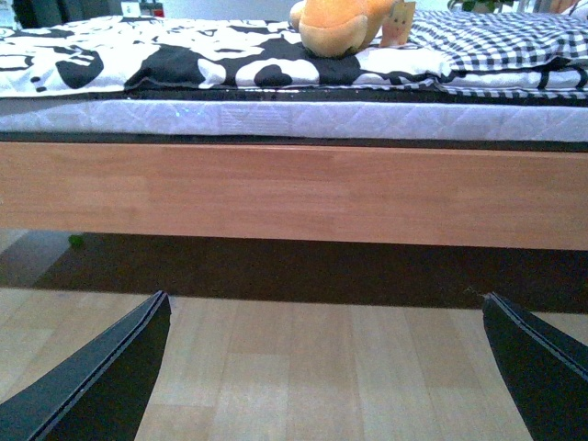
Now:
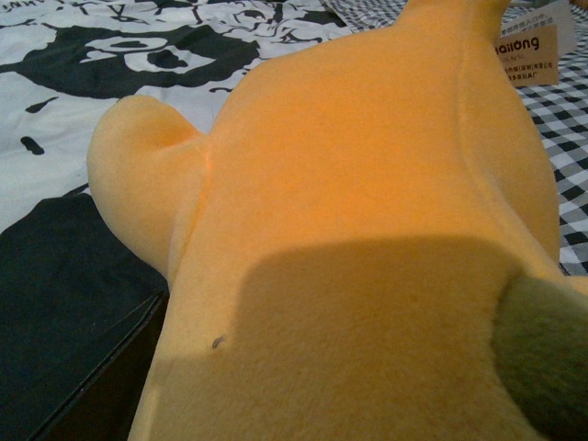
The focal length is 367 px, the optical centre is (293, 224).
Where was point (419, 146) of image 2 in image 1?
out of view
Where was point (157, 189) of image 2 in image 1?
out of view
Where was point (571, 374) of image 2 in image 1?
on the gripper
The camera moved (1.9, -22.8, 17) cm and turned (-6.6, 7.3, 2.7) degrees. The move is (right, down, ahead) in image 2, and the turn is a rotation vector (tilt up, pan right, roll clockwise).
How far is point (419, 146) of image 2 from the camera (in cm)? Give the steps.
Same point in image 1: out of view, so can't triangulate
Depth ~ 7.6 cm
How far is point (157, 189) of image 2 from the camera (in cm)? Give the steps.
Same point in image 1: out of view, so can't triangulate
Depth ~ 10.1 cm
